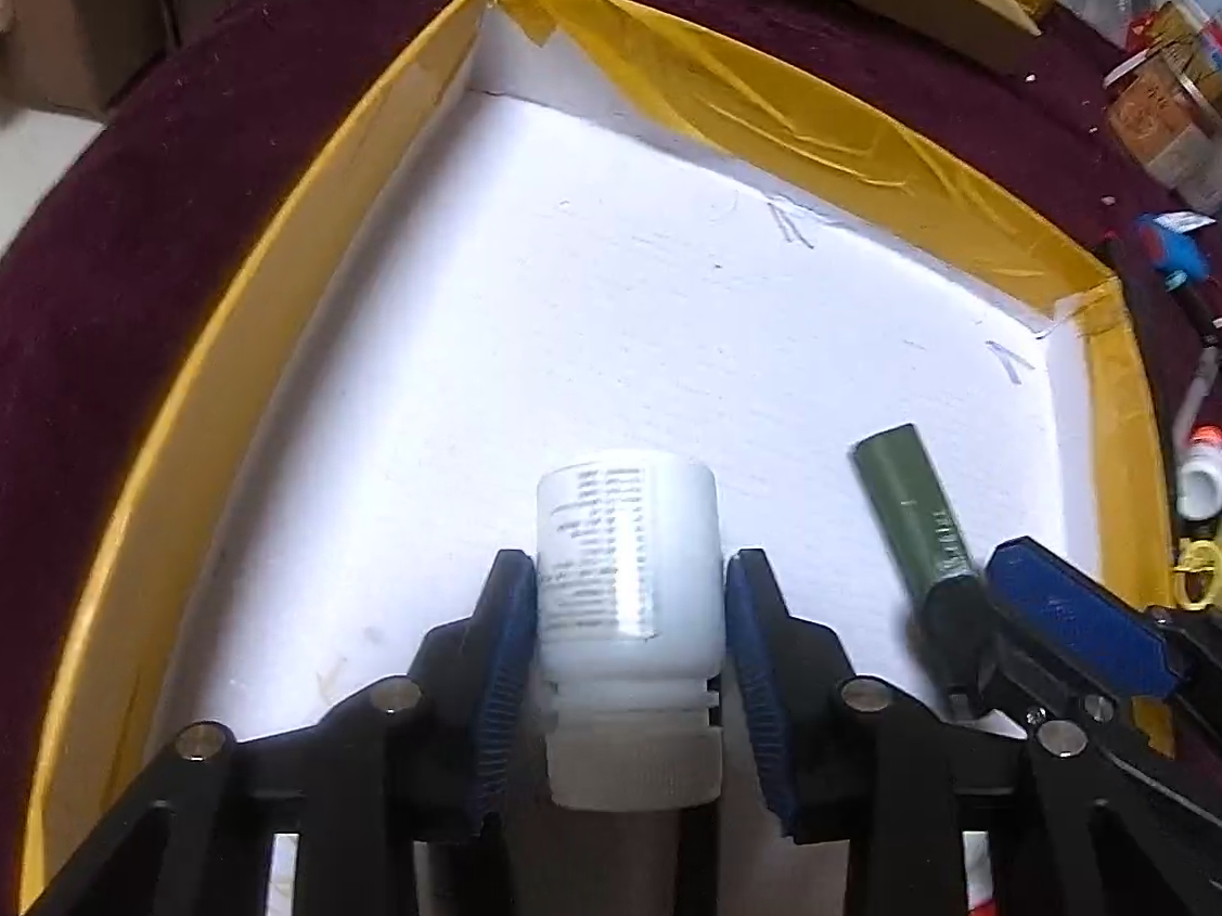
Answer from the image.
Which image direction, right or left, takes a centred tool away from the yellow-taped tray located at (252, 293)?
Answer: right
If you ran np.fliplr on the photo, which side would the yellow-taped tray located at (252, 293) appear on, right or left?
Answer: right
